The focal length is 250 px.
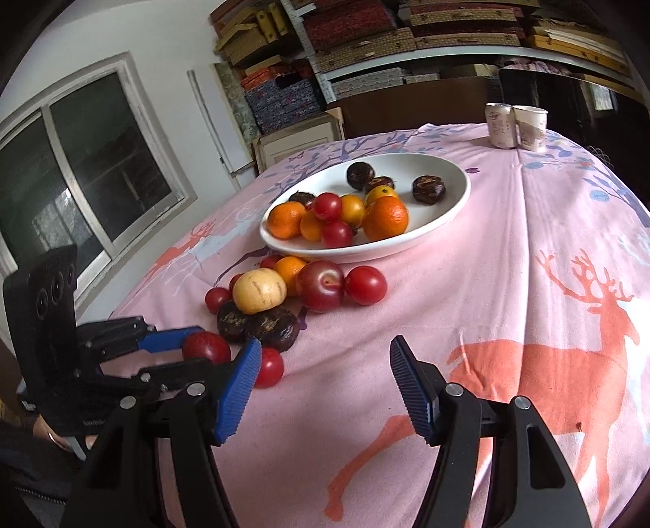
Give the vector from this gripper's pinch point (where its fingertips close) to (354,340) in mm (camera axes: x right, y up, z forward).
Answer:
(18, -8, 42)

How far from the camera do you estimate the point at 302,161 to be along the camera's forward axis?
2.153 ft

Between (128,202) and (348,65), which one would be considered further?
(128,202)

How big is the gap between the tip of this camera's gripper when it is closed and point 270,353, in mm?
50

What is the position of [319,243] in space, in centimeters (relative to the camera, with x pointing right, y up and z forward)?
(-0.8, 3.5, 26.2)

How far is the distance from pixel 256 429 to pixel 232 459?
0.088ft

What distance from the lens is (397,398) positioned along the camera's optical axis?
4.93 inches

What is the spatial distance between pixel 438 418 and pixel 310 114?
1644mm

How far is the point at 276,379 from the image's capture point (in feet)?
0.508

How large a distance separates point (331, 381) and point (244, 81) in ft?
6.313

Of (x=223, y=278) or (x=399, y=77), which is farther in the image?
(x=399, y=77)

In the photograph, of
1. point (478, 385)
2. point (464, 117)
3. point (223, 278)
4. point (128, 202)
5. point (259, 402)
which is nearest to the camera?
point (478, 385)

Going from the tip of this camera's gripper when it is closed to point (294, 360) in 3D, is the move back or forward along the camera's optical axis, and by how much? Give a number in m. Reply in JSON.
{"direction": "forward", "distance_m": 0.044}

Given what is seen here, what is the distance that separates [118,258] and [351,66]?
1.576 m

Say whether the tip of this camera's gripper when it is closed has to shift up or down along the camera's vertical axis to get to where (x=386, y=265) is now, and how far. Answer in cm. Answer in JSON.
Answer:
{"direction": "up", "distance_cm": 4.7}

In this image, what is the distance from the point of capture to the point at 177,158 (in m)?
1.138

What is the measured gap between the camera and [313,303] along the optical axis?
18.4 centimetres

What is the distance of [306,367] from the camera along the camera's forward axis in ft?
0.541

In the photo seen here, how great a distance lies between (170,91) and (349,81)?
41.94 inches

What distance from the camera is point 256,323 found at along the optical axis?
0.184m

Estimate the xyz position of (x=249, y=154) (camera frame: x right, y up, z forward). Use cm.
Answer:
(-53.6, 85.0, 153.2)

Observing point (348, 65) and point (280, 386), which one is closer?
point (280, 386)

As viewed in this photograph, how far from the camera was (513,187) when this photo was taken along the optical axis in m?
0.243

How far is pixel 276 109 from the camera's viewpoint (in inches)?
54.14

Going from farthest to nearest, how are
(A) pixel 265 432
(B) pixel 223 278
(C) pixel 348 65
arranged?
(C) pixel 348 65, (B) pixel 223 278, (A) pixel 265 432

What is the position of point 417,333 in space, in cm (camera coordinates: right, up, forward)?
(5.9, -3.7, 15.4)

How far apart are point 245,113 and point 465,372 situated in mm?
1882
